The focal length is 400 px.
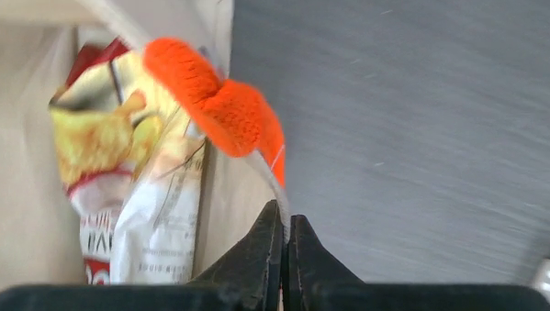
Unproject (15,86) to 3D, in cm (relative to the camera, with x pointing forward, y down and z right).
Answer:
(32.3, -5.4, -20.4)

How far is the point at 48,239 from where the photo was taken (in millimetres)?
326

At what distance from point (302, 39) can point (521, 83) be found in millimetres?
244

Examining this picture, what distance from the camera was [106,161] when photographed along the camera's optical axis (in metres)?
0.300

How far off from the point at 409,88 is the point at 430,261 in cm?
19.3

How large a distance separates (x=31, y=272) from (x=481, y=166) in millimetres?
444

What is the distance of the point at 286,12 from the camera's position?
39.1 centimetres

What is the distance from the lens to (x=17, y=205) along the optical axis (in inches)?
12.69

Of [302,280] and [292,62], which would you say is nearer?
[302,280]

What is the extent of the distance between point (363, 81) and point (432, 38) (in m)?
0.085

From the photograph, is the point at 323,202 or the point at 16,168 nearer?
the point at 16,168

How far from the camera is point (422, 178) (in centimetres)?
42.2

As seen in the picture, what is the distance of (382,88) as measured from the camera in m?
0.408

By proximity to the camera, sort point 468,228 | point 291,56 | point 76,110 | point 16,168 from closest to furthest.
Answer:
1. point 76,110
2. point 16,168
3. point 291,56
4. point 468,228

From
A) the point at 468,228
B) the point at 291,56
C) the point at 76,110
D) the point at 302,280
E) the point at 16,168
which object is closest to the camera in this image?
the point at 302,280

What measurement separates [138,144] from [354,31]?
0.236m

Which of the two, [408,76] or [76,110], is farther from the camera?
[408,76]

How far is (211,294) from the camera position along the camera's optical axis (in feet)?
0.119

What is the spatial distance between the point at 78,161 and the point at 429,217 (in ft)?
1.137

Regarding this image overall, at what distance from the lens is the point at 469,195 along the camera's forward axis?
42.9 centimetres

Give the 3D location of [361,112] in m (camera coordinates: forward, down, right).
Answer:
(0.409, -0.044, 0.089)

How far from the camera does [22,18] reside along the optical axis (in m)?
0.315

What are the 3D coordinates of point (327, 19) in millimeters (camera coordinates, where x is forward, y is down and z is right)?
(395, -134, 52)
